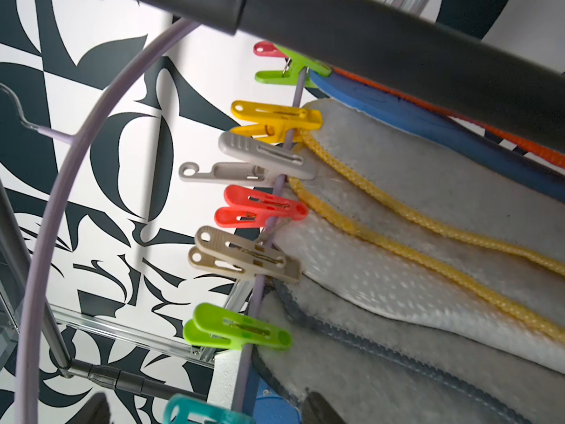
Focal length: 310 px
Need depth of the point at (194, 93) from the camera. Measure in inches. A rough figure will do.
Answer:
16 in, roughly.
From where the camera is, is the point at (71, 253) the more distant one compared to the point at (202, 240)?
Answer:
yes
Tell me how far into the scene the point at (306, 140) sits, measured from the camera. Measure in inches. A rough figure will do.
Answer:
Roughly 8 in from the viewpoint.
camera-to-point at (139, 146) minus camera-to-point at (359, 208)? Measure in inches. A rough figure will do.
Answer:
10 in more distance.
The point at (359, 208) is how far from the point at (139, 146)? Measure in inches. A rough figure will do.
Answer:
About 15 in.
